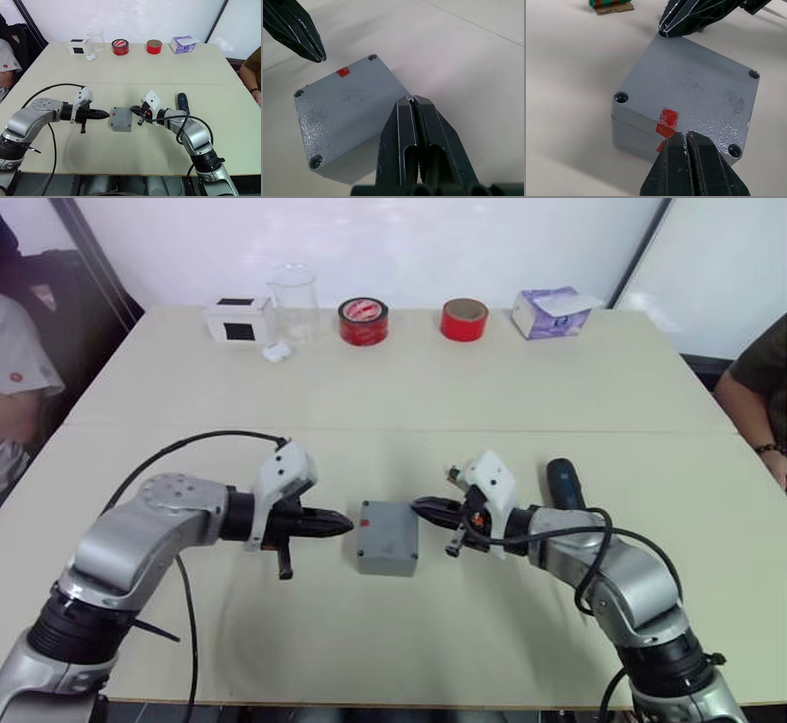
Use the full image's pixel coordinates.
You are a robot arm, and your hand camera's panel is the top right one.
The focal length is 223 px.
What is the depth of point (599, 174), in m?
0.139
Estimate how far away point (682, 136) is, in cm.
9.4
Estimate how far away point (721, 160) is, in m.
0.072
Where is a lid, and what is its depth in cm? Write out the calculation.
Position in the image: (693, 97)
Opposite edges: (627, 76), (752, 109)
Apparent span = √((752 - 627)² + (109 - 76)²) = 129 px
Real span ≈ 7.5 cm
Depth = focal length × real span / apparent span = 223 × 7.5 / 129 = 13.0 cm
